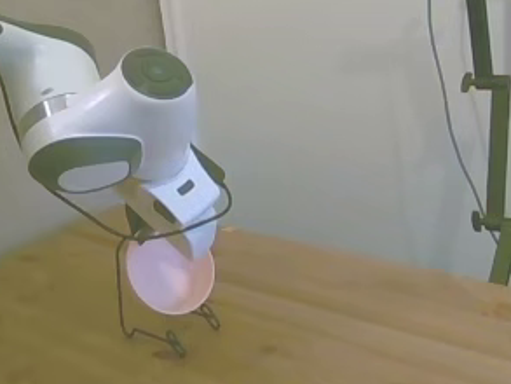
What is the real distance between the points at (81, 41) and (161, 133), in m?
0.140
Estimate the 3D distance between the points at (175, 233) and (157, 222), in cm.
3.1
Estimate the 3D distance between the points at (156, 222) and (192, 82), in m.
0.221
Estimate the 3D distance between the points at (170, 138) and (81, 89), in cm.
9.8
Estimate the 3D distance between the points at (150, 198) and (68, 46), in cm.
18.2
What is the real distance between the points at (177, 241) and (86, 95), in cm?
23.8
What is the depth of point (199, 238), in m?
0.775
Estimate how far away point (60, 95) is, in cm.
65.7
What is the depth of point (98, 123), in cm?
63.8
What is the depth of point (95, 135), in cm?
64.1
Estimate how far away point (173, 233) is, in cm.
79.5
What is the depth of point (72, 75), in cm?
67.4
